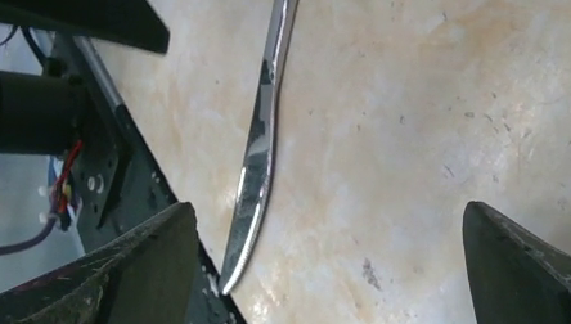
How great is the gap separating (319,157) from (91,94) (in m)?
0.26

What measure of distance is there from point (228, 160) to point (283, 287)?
7.6 cm

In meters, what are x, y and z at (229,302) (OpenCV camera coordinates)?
(-0.027, 0.071, 0.290)

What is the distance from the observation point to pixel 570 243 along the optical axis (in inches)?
5.79

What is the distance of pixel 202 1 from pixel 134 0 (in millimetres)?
83

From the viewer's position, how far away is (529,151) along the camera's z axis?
15.7 cm

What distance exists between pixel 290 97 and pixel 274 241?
2.61 inches

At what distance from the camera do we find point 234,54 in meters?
0.29

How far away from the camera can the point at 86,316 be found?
0.09m

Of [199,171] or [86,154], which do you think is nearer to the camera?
[199,171]

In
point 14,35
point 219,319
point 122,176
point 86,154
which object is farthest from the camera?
point 14,35

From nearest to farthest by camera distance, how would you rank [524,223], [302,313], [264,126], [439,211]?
1. [524,223]
2. [439,211]
3. [302,313]
4. [264,126]

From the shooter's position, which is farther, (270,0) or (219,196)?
(219,196)

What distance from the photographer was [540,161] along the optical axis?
15.4cm

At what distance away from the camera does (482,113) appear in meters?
0.17

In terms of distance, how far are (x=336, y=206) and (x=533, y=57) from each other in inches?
3.91

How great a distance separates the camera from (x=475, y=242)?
133 mm

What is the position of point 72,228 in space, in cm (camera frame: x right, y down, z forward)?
(-17.0, 5.3, 47.2)

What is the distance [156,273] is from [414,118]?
0.11m

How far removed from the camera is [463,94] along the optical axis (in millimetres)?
176

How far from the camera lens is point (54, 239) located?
0.51m

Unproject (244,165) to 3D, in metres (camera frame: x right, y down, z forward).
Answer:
(-0.019, 0.001, 0.279)

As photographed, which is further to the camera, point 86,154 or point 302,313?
point 86,154
